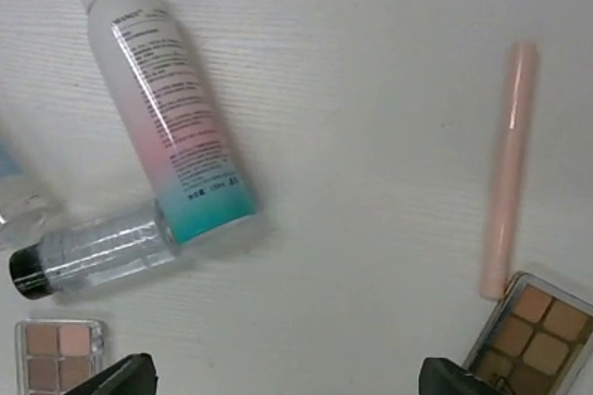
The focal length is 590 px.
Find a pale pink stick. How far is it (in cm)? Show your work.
Pixel: (508, 163)
Endpoints: (491, 299), (526, 42)
Apparent size = √((526 − 491)² + (299 − 42)²) = 259 px
Actual size ≈ 13.2 cm
Depth = focal length × actual size / apparent size = 590 × 13.2 / 259 = 30.1 cm
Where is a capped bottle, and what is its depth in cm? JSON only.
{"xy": [96, 251], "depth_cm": 30.5}
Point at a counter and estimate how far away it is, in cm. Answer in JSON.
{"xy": [319, 23], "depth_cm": 30.9}
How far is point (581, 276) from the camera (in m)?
0.305
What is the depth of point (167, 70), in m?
0.284
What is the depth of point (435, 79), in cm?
30.4
